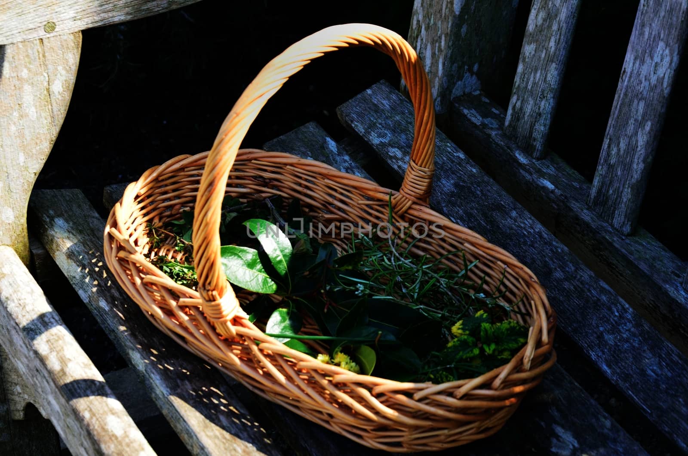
1. Is the basket handle @ (x=250, y=109) nearer the camera than the glossy green leaf @ (x=271, y=242), or is it the reverse?
The basket handle
2. how long the leafy herb bunch @ (x=354, y=295) is, in cm?
~34.0 centimetres
